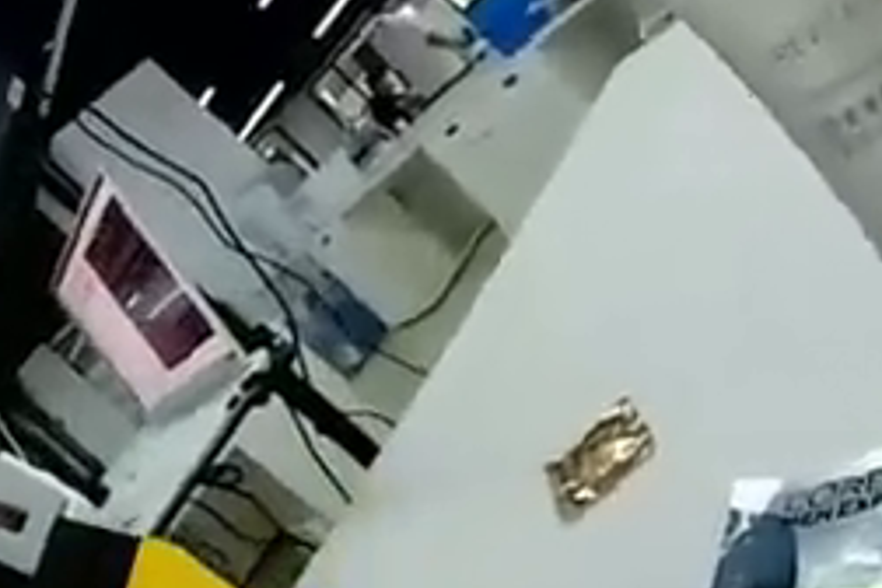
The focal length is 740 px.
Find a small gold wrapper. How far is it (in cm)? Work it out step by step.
Location: (600, 456)
Endpoints: (553, 502), (647, 418)
Size in the image = √((647 - 553)² + (502 - 418)²) = 126 px
Real size ≈ 6.9 cm
Depth = focal length × real size / size in the image = 740 × 6.9 / 126 = 40.5 cm
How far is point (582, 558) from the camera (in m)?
0.336
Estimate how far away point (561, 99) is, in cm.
248.5
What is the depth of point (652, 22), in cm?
239.7
